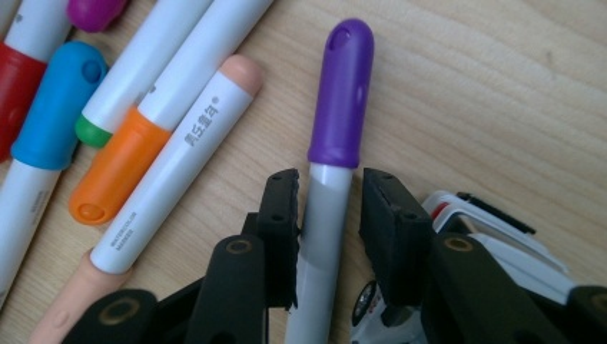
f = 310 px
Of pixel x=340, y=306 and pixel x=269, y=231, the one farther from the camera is pixel x=340, y=306.
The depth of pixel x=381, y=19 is 4.3 inches.
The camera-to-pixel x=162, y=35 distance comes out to 4.1 inches.
